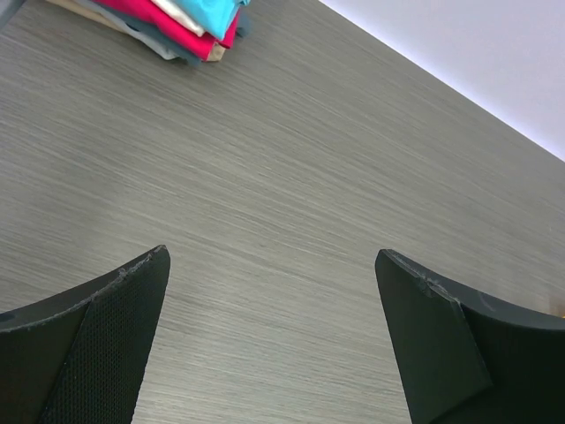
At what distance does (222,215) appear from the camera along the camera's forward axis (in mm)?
402

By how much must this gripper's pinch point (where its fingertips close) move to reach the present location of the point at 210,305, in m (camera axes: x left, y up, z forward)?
(0.074, -0.078, 0.218)

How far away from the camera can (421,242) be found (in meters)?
0.523

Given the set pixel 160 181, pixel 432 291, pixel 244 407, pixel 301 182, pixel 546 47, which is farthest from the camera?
pixel 546 47

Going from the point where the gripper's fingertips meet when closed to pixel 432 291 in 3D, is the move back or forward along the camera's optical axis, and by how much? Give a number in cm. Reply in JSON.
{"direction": "back", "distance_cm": 5.1}

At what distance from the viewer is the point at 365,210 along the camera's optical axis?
49.4 centimetres

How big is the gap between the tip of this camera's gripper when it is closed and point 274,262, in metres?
0.265

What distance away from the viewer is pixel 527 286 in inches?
23.61

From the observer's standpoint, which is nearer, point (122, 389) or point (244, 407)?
point (122, 389)

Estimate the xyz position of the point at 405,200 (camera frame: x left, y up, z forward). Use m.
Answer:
(-0.189, 0.022, 0.535)

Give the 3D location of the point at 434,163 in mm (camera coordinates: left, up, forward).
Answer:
(-260, 86, 592)

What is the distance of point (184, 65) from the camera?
441 millimetres

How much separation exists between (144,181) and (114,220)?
5.3 centimetres

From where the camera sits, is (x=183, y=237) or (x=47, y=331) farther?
(x=183, y=237)

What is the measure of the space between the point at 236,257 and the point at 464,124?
53.6cm

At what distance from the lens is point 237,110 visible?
0.454 m

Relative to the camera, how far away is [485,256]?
0.576 metres

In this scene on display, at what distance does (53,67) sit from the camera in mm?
372

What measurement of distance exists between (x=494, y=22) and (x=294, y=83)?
0.373 meters

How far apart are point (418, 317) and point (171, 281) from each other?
29.7 cm

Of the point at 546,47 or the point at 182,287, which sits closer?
the point at 182,287

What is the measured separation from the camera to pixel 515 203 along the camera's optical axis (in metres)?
0.660

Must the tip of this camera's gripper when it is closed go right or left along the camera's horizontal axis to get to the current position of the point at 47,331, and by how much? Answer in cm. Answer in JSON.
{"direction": "left", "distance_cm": 4.5}

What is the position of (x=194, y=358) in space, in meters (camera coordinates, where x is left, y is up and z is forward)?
(0.089, -0.144, 0.346)

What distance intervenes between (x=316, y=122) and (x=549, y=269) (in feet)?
1.730

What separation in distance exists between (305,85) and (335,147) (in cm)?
10.7

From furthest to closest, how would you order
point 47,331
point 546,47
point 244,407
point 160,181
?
point 546,47
point 160,181
point 244,407
point 47,331
